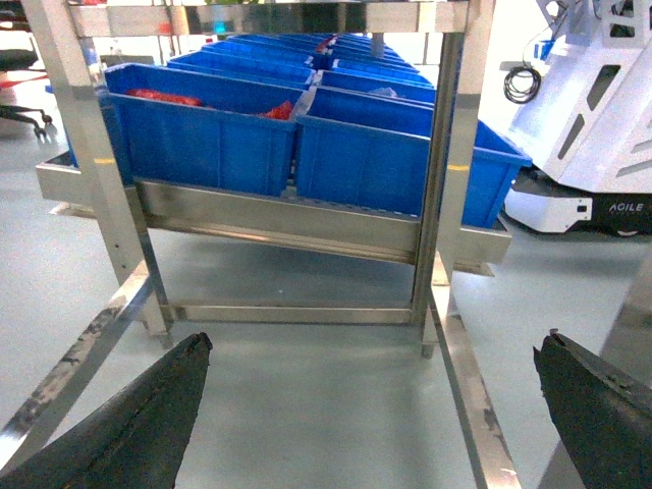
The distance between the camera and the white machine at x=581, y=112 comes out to 123 cm.
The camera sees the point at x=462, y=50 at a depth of 60 cm.
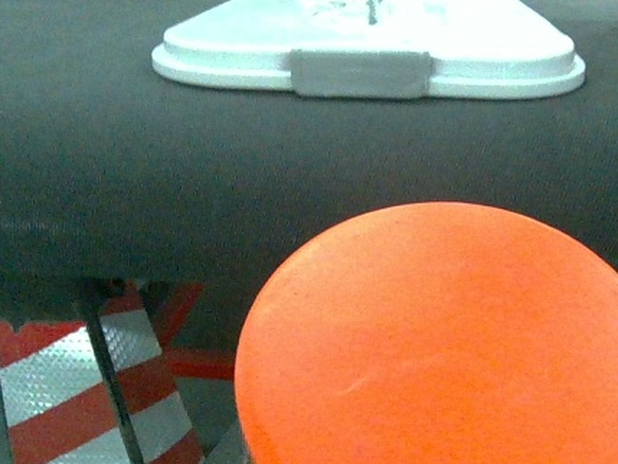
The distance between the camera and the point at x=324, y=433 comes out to 6 cm.
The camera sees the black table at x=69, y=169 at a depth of 25 cm.
